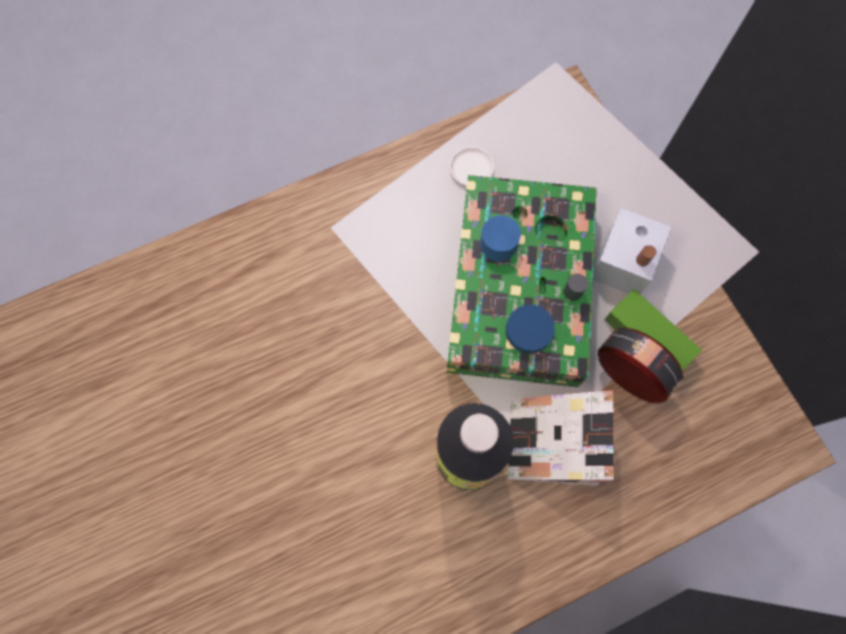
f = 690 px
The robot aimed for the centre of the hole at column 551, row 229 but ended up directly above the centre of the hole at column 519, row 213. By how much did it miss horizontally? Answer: about 1.5 in
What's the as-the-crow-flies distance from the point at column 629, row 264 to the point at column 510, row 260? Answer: about 5.0 in
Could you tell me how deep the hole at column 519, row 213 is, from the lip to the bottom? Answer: about 0.5 in
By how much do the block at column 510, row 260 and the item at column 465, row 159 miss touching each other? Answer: about 0.4 in
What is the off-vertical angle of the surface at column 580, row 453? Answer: about 49°
